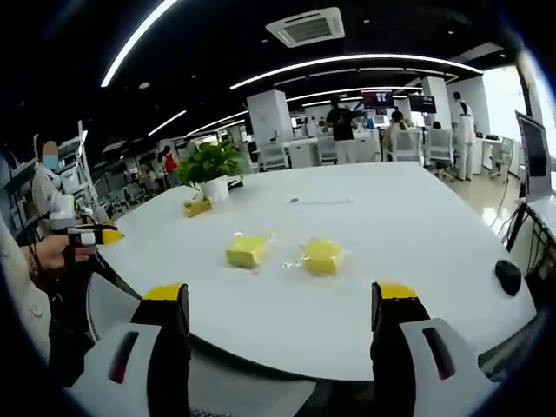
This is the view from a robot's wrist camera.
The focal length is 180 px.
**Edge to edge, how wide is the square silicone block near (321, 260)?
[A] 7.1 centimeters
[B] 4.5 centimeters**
[A] 7.1 centimeters

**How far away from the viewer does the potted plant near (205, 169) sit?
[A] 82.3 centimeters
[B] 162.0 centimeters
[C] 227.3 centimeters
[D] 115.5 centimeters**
[A] 82.3 centimeters

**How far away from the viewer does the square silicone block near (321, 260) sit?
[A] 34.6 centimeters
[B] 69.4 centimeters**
[A] 34.6 centimeters

